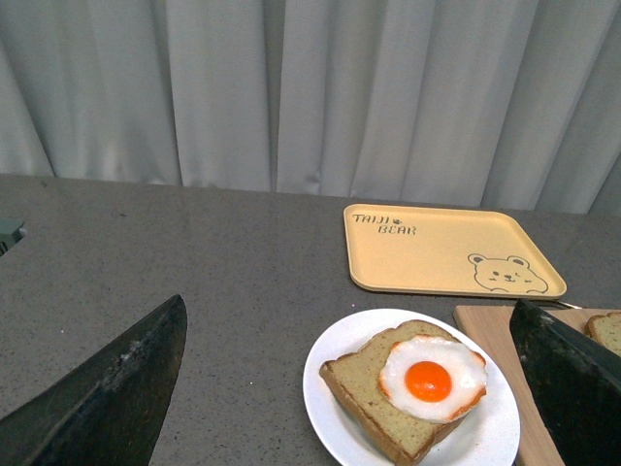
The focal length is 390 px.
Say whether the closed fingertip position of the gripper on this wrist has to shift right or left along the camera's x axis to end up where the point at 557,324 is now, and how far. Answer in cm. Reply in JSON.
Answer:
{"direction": "right", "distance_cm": 4.6}

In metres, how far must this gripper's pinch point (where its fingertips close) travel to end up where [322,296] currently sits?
0.417

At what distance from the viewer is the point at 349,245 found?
61.5 cm

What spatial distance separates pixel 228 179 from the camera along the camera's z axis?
74.9cm

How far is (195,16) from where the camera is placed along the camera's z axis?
23.12 inches

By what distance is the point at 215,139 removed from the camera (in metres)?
0.704

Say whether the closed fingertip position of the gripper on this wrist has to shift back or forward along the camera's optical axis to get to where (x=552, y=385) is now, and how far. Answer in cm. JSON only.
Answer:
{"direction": "back", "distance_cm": 1.8}

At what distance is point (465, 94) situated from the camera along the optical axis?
2.110ft

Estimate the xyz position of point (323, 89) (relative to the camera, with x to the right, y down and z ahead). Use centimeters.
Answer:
(2.2, -24.8, 64.4)

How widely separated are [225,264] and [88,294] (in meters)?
0.178

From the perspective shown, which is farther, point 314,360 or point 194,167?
point 194,167

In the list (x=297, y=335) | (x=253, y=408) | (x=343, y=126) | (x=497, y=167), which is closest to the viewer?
(x=253, y=408)

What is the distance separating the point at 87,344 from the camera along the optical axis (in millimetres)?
427

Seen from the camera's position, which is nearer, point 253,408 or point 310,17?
point 253,408

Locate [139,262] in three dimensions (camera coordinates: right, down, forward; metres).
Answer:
(-0.245, 0.034, 0.553)

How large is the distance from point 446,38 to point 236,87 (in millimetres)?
345

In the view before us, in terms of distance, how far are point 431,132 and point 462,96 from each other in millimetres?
75

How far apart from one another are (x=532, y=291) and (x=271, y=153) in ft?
1.615

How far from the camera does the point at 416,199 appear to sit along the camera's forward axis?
76.2 centimetres

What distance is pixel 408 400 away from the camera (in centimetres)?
33.2

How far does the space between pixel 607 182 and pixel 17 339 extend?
3.206 ft

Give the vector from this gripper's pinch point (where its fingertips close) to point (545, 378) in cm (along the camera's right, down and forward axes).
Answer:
(4.3, 1.0, -1.7)

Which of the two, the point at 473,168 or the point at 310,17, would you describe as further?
the point at 473,168

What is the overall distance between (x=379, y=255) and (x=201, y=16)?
45.7 cm

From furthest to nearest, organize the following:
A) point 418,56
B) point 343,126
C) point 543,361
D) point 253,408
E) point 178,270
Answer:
1. point 343,126
2. point 418,56
3. point 178,270
4. point 253,408
5. point 543,361

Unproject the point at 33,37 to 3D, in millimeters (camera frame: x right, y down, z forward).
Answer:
(-452, -329, 627)

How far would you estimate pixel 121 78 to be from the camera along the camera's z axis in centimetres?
63.7
